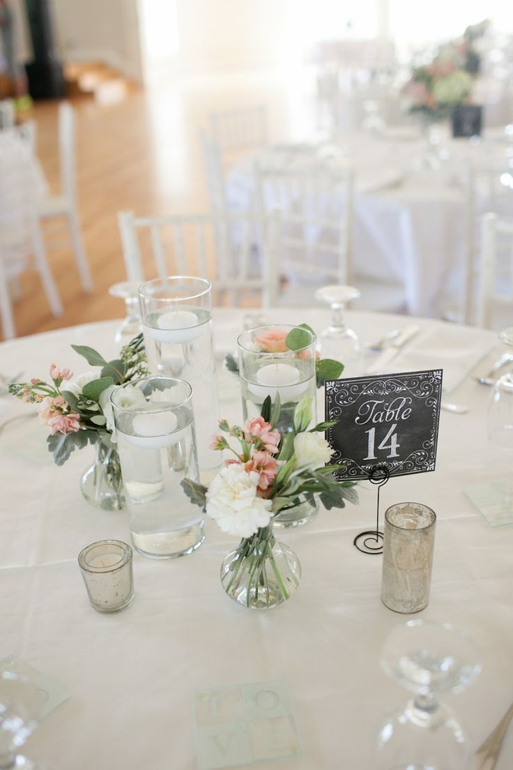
**Question:** camera to the wine glass near <339, 331> distance pls
A. 5.5 feet
B. 3.7 feet
C. 1.7 feet
D. 2.5 feet
**Answer:** A

**Question:** camera to point <206, 570> distance pls
A. 16.9 feet
B. 4.4 feet
C. 8.6 feet
D. 2.2 feet
**Answer:** B

**Question:** camera to point <86, 406> distance pls
A. 8.4 feet
B. 4.4 feet
**Answer:** B

**Question:** camera to the black wire sign holder near <373, 535> distance pls
A. 2.2 feet
B. 1.1 feet
C. 4.5 feet
D. 0.5 feet
**Answer:** C

**Question:** camera to the background floral arrangement near <82, 398> distance pls
A. 8.0 feet
B. 26.5 feet
C. 4.4 feet
D. 14.6 feet
**Answer:** C

**Question:** camera to the tall glass cylinder vase near <184, 346> distance pls
A. 4.7 feet
B. 2.7 feet
**Answer:** A

**Question:** What distance separates point <465, 403> from the camera?
A. 5.4 feet
B. 11.5 feet
**Answer:** A

